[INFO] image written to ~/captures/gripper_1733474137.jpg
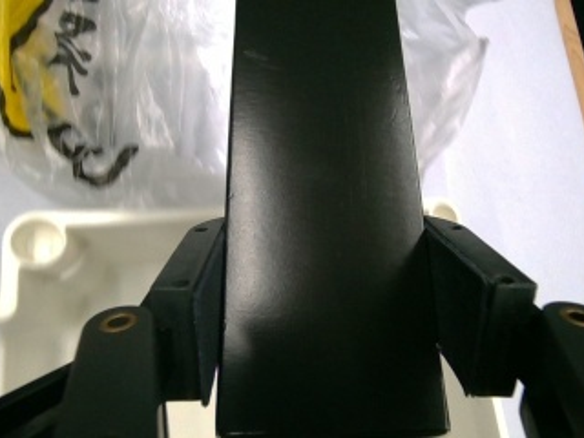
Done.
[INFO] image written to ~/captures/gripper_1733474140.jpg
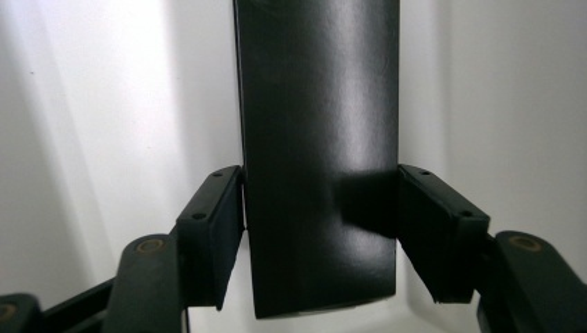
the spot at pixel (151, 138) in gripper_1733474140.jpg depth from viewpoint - 132 mm.
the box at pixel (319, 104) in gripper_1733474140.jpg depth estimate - 76 mm.
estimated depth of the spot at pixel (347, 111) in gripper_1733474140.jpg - 78 mm.
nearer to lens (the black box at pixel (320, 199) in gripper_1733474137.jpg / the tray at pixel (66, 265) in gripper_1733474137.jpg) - The black box.
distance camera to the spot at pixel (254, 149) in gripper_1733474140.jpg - 75 mm.
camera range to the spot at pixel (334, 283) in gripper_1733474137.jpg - 80 mm.
